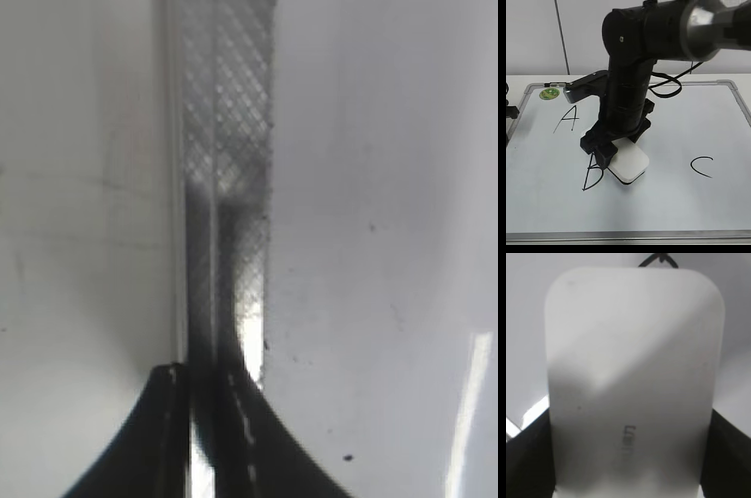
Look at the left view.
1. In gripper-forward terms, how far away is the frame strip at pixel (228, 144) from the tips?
1.1cm
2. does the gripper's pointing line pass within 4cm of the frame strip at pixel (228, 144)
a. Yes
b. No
b
